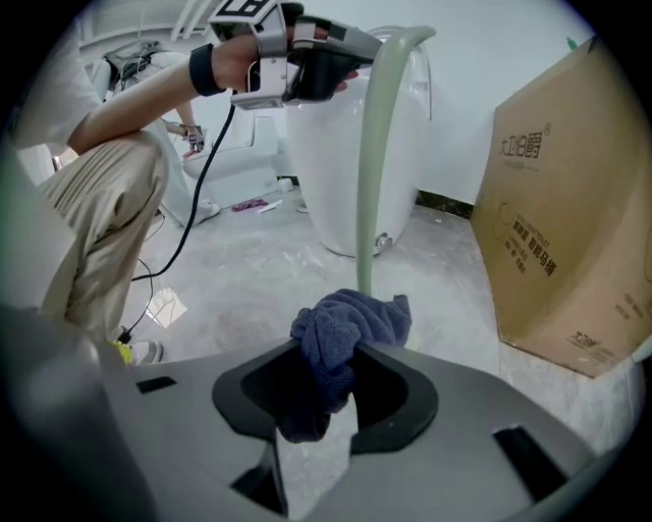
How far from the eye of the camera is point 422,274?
404 mm

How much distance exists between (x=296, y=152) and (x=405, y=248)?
1.478 ft

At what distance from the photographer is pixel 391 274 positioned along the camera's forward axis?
413mm

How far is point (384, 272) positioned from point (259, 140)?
1.213m

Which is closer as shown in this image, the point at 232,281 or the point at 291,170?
the point at 232,281

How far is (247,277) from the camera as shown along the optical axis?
42.4 centimetres

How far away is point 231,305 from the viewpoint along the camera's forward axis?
1.144ft

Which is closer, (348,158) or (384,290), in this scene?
(348,158)

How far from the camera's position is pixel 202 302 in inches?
13.94

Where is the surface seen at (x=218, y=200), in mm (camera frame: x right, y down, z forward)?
(-792, -454, 947)

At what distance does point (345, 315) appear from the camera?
0.106 metres

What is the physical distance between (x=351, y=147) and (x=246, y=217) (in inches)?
29.31

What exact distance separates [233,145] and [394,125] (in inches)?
45.79

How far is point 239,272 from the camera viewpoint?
17.52 inches

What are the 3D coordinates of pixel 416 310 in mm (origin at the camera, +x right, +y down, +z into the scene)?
(205, 110, 318)

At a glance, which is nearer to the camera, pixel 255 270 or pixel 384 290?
pixel 384 290

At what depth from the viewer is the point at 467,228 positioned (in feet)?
2.049
